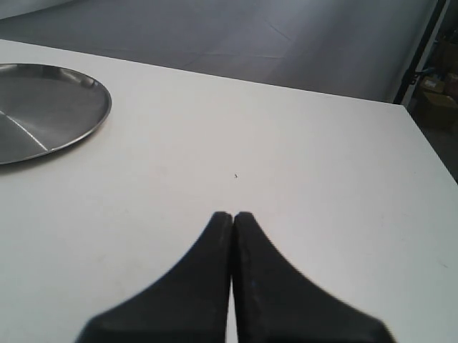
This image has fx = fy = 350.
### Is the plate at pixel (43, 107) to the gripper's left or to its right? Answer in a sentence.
It's left for the plate at pixel (43, 107).

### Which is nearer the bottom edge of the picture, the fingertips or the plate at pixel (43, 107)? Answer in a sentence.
The fingertips are closer to the bottom edge than the plate at pixel (43, 107).

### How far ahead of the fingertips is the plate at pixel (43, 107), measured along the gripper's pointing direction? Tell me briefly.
Something like 36.4 cm.

